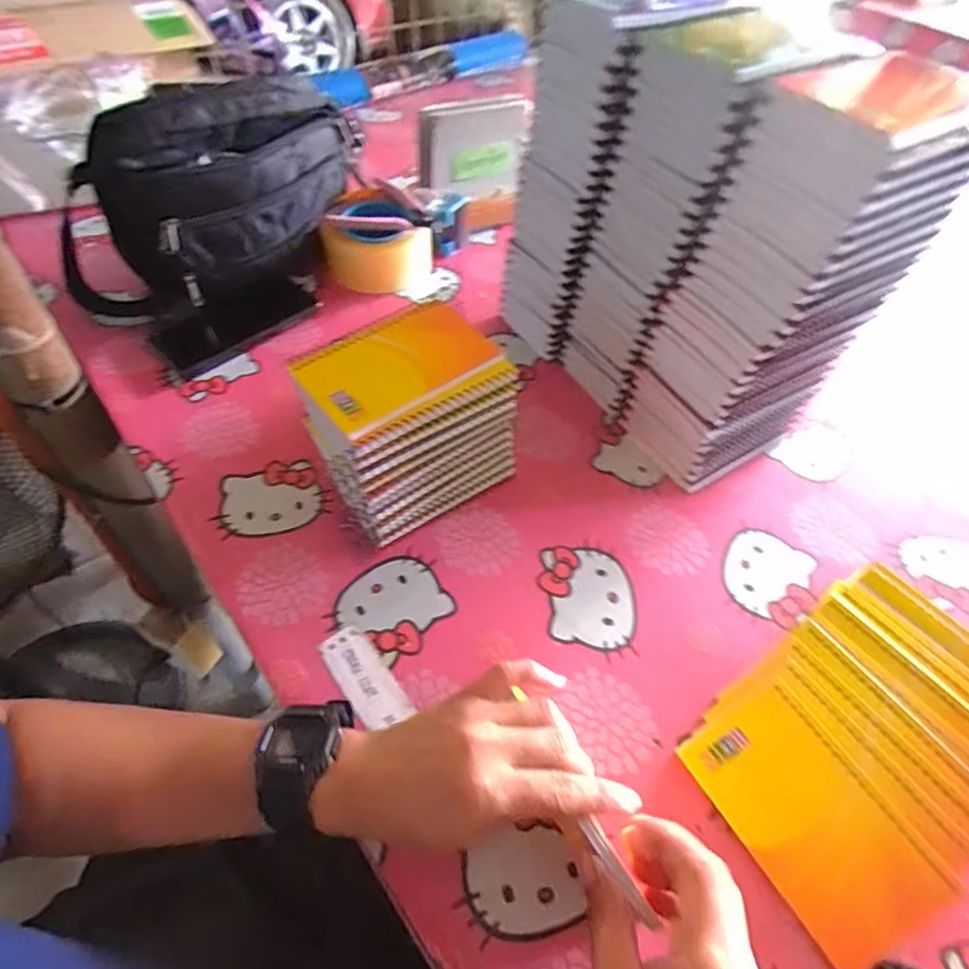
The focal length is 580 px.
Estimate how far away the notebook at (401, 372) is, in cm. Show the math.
Endpoints: (307, 406), (477, 329)
Physical size ≈ 13.1 cm
Apparent size = √((477 - 307)² + (406 - 329)²) = 187 px
Depth = focal length × physical size / apparent size = 580 × 13.1 / 187 = 40.6 cm
